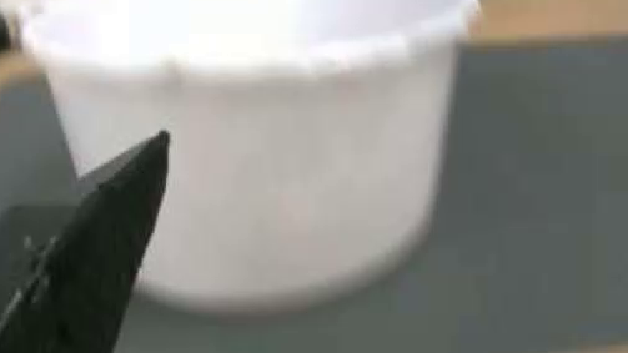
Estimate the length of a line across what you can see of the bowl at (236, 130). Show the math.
Actual size ≈ 18.8 cm
Opposite edges: (67, 137), (447, 123)
Size in the image = √((447 - 67)² + (137 - 123)²) = 380 px
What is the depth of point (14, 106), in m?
0.52
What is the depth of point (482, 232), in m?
0.34
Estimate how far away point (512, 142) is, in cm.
43.6
